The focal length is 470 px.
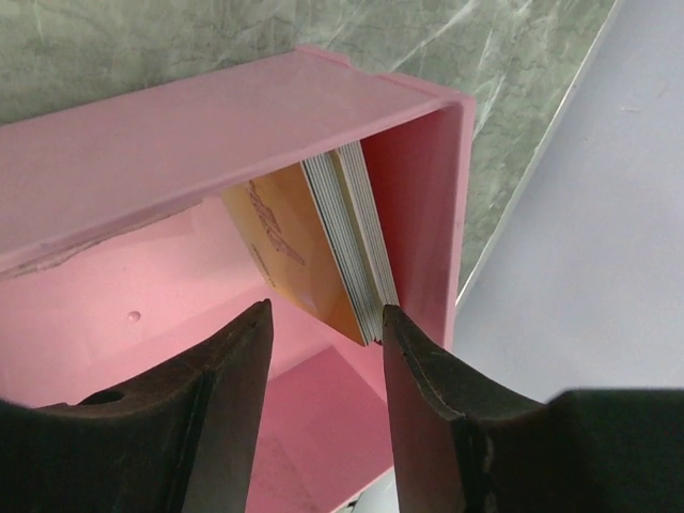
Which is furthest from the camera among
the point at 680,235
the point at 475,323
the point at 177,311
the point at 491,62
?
the point at 475,323

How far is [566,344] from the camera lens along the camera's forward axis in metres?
0.302

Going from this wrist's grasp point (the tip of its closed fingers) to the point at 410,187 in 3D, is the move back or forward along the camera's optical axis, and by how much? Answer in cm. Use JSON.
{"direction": "back", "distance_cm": 2.4}

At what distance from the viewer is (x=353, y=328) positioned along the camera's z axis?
15.2 centimetres

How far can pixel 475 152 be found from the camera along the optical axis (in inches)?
9.22

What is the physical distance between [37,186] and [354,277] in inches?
3.19

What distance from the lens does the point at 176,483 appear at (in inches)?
2.58

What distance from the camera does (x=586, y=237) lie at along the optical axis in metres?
0.298

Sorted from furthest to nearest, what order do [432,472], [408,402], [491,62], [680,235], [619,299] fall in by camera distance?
[619,299], [680,235], [491,62], [408,402], [432,472]

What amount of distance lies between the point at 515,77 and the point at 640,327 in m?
0.165

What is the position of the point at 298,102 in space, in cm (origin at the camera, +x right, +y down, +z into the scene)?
(-1.0, -3.7, 11.1)

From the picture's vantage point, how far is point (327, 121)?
3.94 inches

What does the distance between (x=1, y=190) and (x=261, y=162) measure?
4.9cm

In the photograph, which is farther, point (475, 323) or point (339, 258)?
point (475, 323)

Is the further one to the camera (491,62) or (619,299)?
(619,299)

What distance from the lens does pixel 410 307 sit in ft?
0.511

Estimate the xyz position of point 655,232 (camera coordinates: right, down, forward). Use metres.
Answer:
(0.183, -0.014, 0.269)

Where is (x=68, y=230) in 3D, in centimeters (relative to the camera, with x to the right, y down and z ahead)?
(-4.3, -0.4, 7.3)

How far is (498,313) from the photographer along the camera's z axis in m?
0.340

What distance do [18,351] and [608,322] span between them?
0.302 meters

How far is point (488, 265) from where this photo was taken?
34.8 centimetres

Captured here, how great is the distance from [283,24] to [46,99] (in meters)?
0.073

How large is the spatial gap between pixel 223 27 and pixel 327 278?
8.2 cm

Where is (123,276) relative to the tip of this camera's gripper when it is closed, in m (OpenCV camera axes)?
(-0.068, -0.011, 0.007)

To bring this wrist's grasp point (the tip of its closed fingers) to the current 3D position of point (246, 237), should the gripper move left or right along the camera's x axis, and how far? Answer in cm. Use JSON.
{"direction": "left", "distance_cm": 3.0}

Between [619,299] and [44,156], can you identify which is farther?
[619,299]

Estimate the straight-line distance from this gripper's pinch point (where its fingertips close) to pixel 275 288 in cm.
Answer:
4.4
